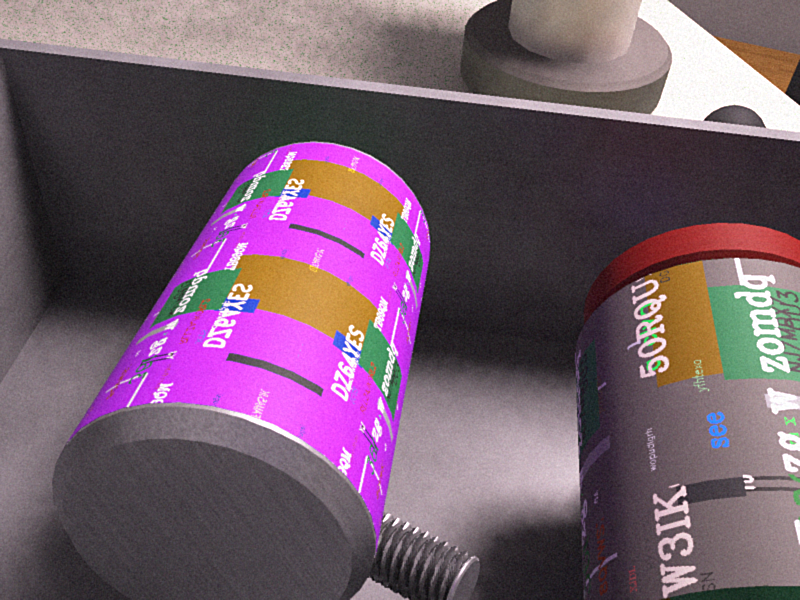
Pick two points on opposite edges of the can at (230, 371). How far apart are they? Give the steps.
Actual size ≈ 6.2 cm
Endpoints: (125, 352), (402, 402)
Size in pixels = sqrt((402 - 125)^2 + (402 - 352)^2) = 281 px
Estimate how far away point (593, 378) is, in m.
0.230
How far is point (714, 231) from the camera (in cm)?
23.4
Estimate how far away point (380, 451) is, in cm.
16.8
